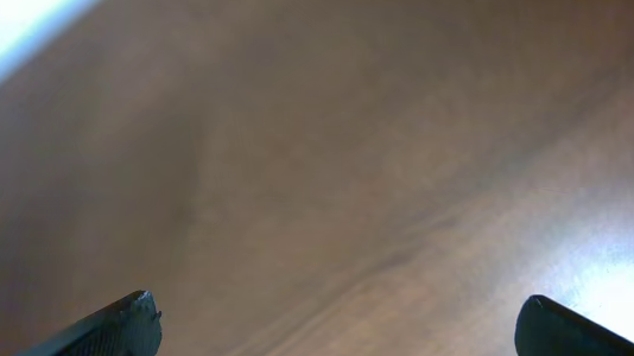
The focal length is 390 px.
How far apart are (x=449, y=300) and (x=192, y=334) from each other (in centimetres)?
23.2

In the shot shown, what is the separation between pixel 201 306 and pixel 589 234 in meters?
0.34

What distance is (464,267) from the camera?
32.1 cm

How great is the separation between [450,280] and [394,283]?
47 millimetres

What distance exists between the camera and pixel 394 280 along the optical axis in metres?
0.33

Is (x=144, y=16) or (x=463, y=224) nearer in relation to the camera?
(x=463, y=224)

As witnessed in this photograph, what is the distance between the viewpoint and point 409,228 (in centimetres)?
33.3

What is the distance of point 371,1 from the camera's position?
1.189 feet

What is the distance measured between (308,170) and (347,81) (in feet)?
0.30

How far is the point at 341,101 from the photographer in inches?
14.07

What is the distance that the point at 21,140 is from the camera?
41.9cm

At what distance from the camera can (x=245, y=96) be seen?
0.38 m

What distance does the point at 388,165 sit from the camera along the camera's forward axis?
0.34 meters

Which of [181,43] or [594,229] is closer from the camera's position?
[594,229]

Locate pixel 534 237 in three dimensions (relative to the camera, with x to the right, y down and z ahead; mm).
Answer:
(183, 50, 313)

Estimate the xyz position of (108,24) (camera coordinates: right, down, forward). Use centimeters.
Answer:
(-22.0, -16.3, 41.4)

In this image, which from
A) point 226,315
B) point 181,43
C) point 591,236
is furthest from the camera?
point 181,43

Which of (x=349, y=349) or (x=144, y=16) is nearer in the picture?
(x=349, y=349)

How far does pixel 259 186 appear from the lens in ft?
1.19

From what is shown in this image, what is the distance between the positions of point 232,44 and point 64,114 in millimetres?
193

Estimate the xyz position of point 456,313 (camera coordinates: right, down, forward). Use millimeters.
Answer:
(117, 114, 318)

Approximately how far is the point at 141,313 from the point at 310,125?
28.4 centimetres

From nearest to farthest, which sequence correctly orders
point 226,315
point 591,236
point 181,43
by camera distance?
point 591,236
point 226,315
point 181,43
